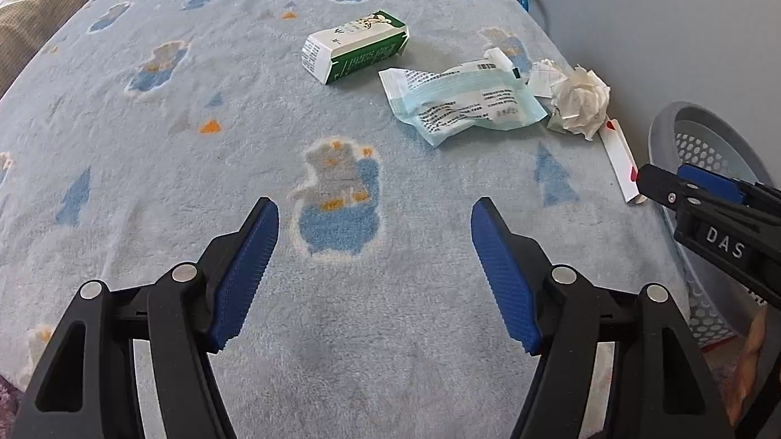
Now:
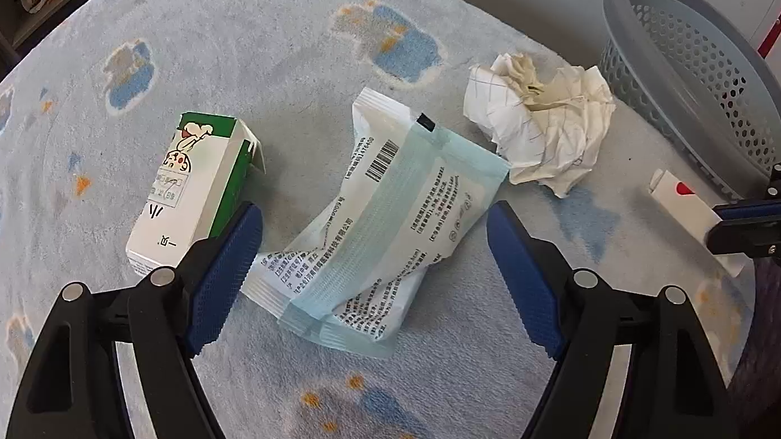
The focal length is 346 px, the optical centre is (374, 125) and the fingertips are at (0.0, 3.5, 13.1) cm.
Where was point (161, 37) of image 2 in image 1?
out of view
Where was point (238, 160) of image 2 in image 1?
[396, 37]
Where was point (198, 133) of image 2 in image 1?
[382, 19]
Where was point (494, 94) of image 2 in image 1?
[551, 75]
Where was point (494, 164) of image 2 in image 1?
[539, 111]
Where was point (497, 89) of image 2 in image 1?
[554, 73]
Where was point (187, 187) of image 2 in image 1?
[363, 32]
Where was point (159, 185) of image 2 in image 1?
[348, 26]
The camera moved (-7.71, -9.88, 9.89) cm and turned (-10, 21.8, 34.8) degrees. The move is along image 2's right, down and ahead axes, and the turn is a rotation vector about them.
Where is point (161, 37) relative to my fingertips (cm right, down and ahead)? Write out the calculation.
Match in image 1: out of view, so can't triangulate
Estimated depth ≈ 24.2 cm
Right of the camera ≈ -17.8 cm
Down from the camera ≈ -7.3 cm
Offset = (right, down, depth) - fingertips = (-17.8, -7.3, 24.2) - (0.0, 3.5, 13.1) = (-17.8, -10.8, 11.1) cm
Between the fingers? no
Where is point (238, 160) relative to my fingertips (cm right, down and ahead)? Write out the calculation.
Match in image 1: (396, 37)
Lens distortion: small
Corrected for the turn = (396, 37) rotated by (10, -21.8, -34.8) degrees = (181, 9)
Parallax in y = 9 - 160 = -151 px
Pixels from centre = 9 - 125 = -116 px
Depth = (focal length * move down - pixels from centre * move ahead) / parallax = (346 * (-9.88) - (-116) * 9.89) / (-151) = (-3418.48 - (-1147.24)) / (-151) = -2271.24 / (-151) = 15.0 cm
Right of the camera ≈ -6.3 cm
Down from the camera ≈ 1.6 cm
Offset = (right, down, depth) - fingertips = (-6.3, 1.6, 15.0) - (0.0, 3.5, 13.1) = (-6.3, -1.9, 1.9) cm
Between the fingers? no
